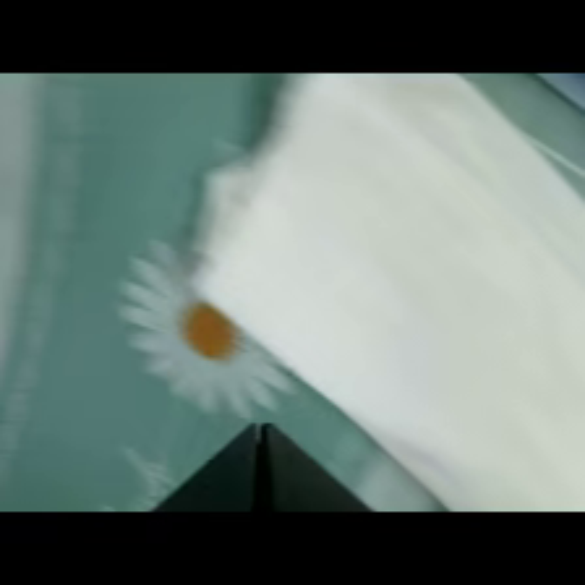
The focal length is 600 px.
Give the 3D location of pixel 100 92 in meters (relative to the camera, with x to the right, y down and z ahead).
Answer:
(-0.102, -0.154, 0.398)

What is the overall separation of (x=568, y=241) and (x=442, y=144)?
0.099m

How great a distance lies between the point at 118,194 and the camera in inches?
16.31

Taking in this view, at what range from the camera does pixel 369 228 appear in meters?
0.390

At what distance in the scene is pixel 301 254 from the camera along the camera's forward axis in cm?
40.2

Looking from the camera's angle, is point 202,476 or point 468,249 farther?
point 468,249

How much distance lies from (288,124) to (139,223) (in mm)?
122

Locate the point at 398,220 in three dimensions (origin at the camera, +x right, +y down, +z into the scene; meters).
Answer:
(0.093, -0.067, 0.385)

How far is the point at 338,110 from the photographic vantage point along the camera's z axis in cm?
37.4

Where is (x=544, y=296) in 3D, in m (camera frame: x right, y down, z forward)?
(0.186, -0.018, 0.385)

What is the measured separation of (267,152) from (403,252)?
0.109m

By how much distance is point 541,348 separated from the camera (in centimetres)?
39.5

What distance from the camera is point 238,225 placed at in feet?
1.327

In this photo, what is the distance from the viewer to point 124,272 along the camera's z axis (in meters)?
0.430

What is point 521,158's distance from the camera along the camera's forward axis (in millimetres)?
364

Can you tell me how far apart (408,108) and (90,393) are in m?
0.307

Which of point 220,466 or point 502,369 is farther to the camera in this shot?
point 502,369

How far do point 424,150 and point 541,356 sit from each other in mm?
157

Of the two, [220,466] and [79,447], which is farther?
[79,447]

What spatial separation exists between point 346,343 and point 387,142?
135 millimetres

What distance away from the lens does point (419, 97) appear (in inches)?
14.34
